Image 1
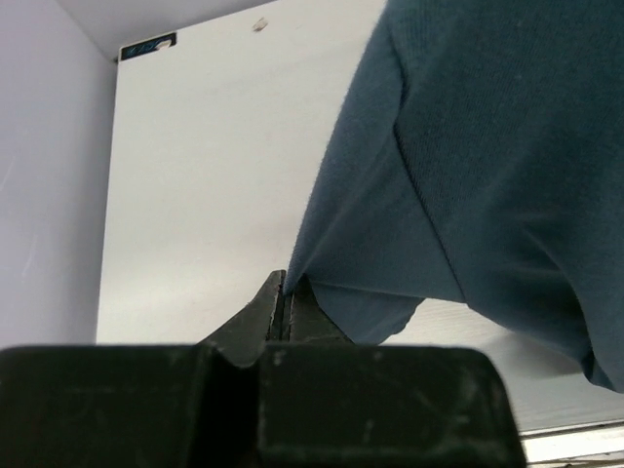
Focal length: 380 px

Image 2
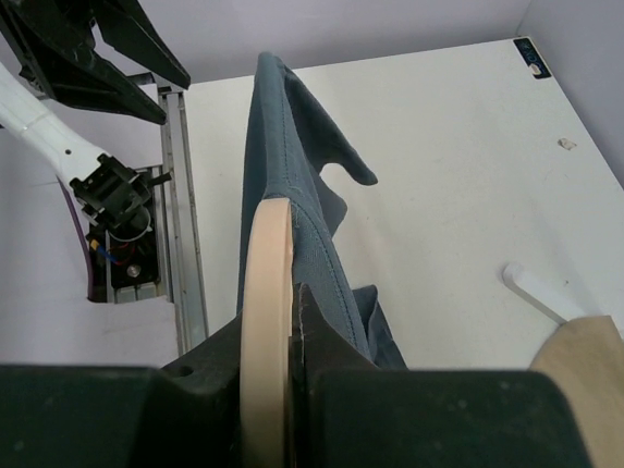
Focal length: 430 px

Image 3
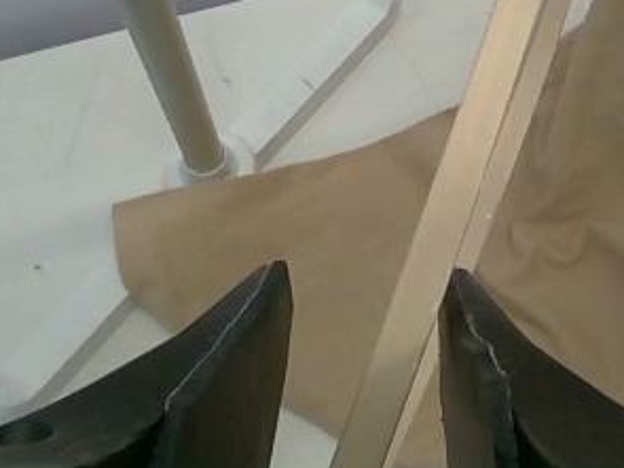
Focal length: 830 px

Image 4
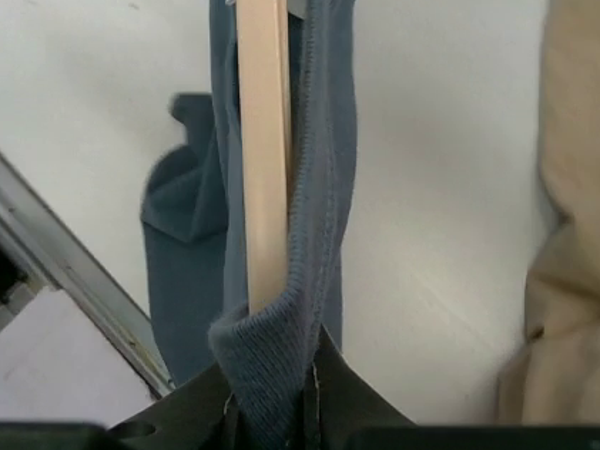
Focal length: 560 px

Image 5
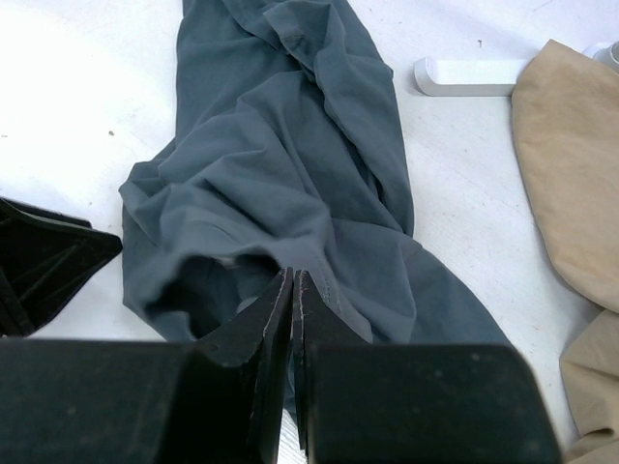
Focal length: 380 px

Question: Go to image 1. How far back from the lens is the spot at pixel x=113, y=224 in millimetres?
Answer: 557 mm or so.

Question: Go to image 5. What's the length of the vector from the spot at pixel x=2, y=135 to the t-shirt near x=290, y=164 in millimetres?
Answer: Approximately 333 mm.

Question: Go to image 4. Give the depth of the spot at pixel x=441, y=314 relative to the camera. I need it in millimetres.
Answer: Around 491 mm.

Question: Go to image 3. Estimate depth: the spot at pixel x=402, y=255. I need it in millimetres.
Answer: Somewhere near 507 mm.

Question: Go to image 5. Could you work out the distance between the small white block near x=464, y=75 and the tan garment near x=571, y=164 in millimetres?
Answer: Just about 134 mm.

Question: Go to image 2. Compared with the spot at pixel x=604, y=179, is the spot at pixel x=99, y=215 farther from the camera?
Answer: No.

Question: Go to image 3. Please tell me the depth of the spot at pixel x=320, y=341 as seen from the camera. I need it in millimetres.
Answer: That's 489 mm.

